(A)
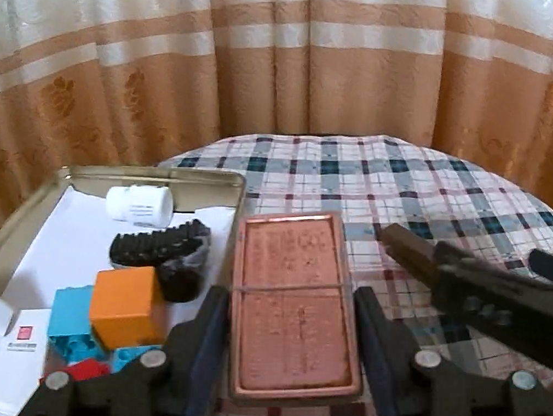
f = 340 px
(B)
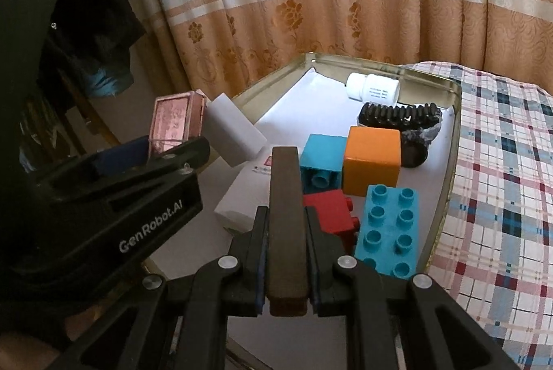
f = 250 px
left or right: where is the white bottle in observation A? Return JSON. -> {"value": "left"}
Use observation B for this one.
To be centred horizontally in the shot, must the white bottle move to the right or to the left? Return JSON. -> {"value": "left"}
